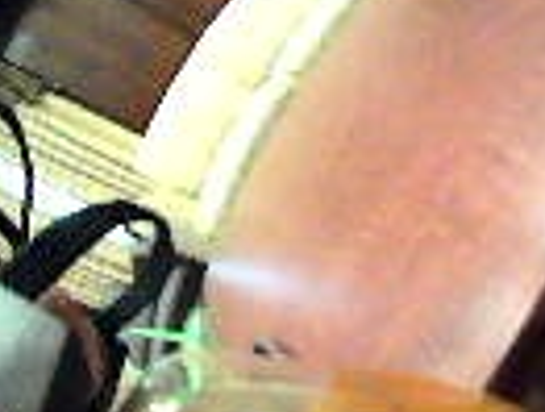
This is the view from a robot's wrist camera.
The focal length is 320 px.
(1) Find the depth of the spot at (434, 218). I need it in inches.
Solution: 5.2 in.
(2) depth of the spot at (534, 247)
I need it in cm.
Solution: 7.8 cm.
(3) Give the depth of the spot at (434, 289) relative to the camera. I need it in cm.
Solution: 11.3 cm.
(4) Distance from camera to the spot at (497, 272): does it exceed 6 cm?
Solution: Yes.
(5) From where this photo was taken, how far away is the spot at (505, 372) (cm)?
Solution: 7.2 cm.
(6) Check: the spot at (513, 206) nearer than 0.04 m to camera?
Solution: No.
